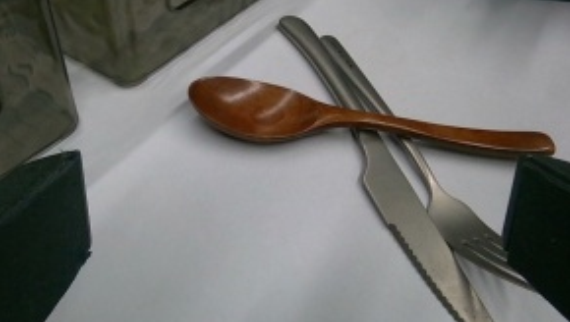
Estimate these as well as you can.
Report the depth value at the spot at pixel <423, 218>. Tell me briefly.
Approximately 193 mm.
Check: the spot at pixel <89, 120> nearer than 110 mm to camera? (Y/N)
N
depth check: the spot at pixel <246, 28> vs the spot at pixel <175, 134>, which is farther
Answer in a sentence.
The spot at pixel <246, 28> is further.
